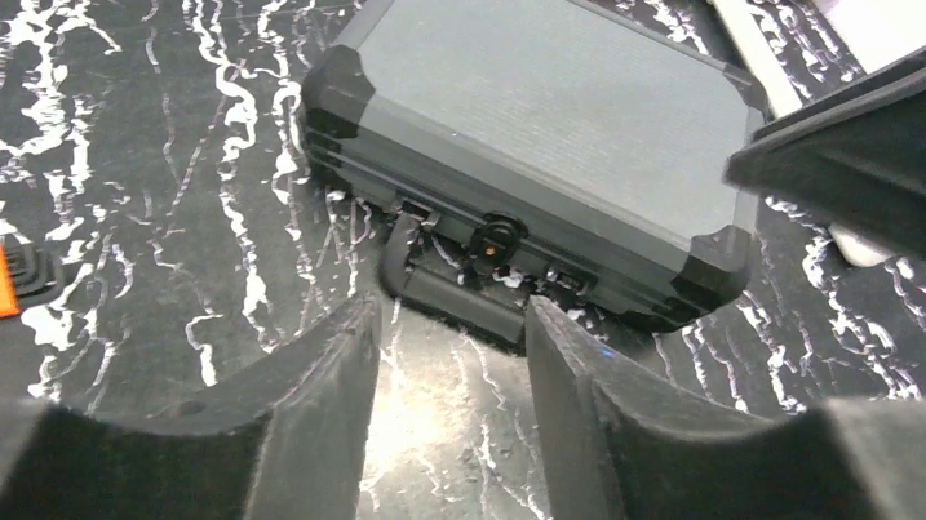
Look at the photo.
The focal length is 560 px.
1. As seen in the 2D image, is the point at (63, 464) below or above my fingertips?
In the 2D image, the point at (63, 464) is below the fingertips.
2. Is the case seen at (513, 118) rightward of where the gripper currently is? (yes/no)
yes
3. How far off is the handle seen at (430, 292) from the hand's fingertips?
Something like 24.8cm.
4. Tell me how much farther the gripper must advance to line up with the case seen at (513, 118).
Around 22.0cm to go.
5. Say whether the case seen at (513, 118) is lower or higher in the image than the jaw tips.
The case seen at (513, 118) is higher in the image.
